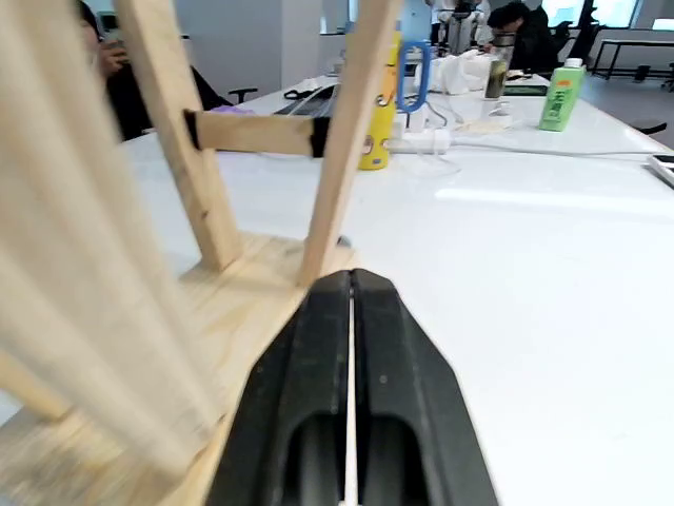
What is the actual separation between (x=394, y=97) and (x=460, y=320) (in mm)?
391

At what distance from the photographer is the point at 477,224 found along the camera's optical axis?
396 mm

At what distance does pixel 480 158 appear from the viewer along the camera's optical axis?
0.597 meters

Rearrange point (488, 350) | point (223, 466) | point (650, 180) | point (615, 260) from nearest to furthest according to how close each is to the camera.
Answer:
point (223, 466)
point (488, 350)
point (615, 260)
point (650, 180)

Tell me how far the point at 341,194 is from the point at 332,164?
22 millimetres

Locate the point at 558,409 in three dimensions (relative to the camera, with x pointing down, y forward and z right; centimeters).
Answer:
(8.7, 19.8, 13.4)

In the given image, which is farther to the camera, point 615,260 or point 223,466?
point 615,260

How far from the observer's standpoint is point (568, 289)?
288 millimetres

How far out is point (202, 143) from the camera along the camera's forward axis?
231 mm

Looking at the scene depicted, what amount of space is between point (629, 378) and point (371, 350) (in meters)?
0.246

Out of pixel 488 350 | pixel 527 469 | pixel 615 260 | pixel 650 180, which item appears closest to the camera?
pixel 527 469

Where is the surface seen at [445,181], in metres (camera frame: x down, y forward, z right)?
(-0.139, 0.513, 0.167)

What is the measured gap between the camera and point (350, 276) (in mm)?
91

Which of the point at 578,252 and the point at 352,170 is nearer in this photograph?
the point at 352,170

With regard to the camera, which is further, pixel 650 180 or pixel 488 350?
pixel 650 180

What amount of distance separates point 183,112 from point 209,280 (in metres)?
0.142

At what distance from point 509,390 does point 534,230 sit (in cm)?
24.0

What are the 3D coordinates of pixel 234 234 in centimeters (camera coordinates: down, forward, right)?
(-3.2, 30.6, -10.2)

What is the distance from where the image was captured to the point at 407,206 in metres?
0.445

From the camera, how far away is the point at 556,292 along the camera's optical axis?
0.286 m

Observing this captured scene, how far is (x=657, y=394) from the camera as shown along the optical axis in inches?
7.93

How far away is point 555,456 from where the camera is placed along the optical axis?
0.176 metres

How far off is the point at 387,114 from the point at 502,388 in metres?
0.443
